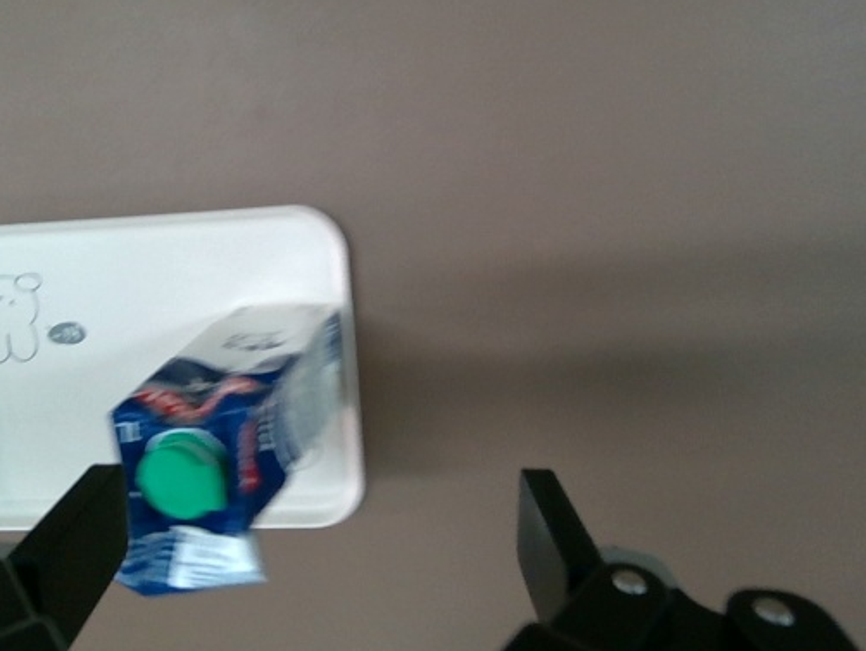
Before I do anything, I need to know how wide the green cap seen at (x=180, y=474) is. I need it in inches.
Approximately 1.4 inches.
Range to the green cap seen at (x=180, y=474)? I need it in inches.
Approximately 9.8 inches.
